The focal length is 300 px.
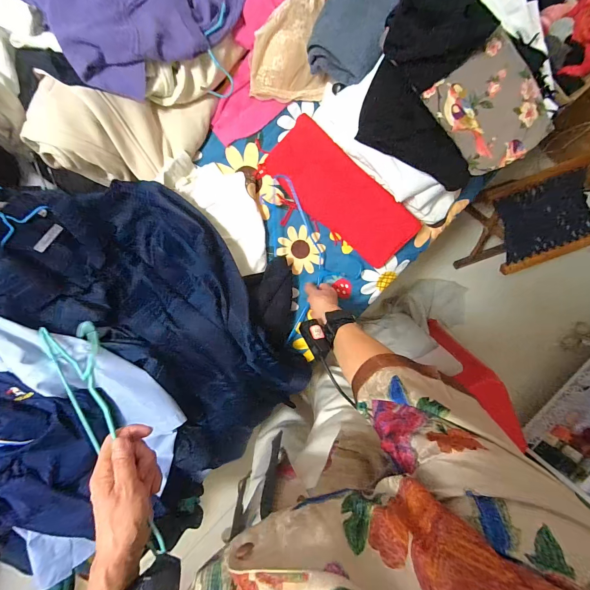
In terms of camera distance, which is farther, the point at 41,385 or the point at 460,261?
the point at 460,261

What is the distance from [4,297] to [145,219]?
0.268 metres

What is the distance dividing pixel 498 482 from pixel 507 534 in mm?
35

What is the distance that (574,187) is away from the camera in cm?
89.1

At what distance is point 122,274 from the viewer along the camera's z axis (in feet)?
2.042

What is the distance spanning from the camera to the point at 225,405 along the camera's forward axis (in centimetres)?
65.0

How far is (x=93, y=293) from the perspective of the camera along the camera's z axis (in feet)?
1.936

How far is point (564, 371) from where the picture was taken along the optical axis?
1248mm

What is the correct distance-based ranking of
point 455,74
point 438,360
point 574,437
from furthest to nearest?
point 574,437 → point 438,360 → point 455,74

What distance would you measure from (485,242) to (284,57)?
1.015 metres

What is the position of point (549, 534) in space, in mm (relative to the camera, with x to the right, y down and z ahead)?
(144, 135, 169)

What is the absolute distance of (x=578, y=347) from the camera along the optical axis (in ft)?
4.123

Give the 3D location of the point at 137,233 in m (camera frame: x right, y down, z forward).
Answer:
(-0.328, -0.128, 0.630)

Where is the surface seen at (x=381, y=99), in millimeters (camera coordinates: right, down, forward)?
(141, -319, 494)

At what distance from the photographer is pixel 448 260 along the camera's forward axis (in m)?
1.244

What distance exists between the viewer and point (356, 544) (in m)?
0.213

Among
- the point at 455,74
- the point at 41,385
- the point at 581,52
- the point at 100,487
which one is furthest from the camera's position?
the point at 581,52

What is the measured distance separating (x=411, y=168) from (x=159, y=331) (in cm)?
55.8

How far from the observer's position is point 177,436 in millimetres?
657

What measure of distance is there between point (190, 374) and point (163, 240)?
28.2 centimetres

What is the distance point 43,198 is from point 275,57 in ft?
1.626

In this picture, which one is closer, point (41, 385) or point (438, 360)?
point (41, 385)

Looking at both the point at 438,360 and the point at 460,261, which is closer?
the point at 438,360
